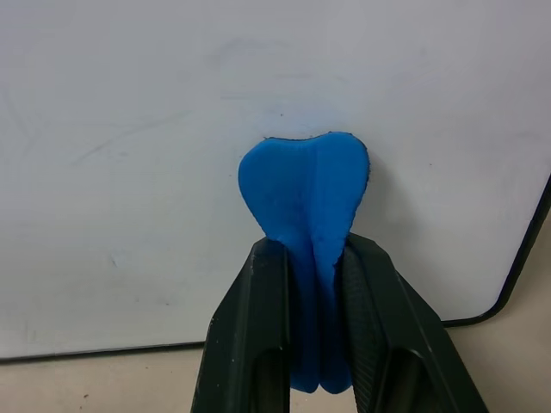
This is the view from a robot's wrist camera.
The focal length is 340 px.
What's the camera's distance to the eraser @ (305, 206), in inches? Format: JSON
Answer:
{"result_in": 3.4}
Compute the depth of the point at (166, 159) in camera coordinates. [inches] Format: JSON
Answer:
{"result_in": 3.9}
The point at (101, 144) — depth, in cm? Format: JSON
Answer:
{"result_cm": 9.6}
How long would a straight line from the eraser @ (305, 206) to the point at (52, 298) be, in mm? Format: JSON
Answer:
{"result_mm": 104}
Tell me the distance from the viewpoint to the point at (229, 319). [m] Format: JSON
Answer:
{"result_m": 0.067}
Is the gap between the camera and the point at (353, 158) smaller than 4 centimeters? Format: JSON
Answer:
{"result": false}
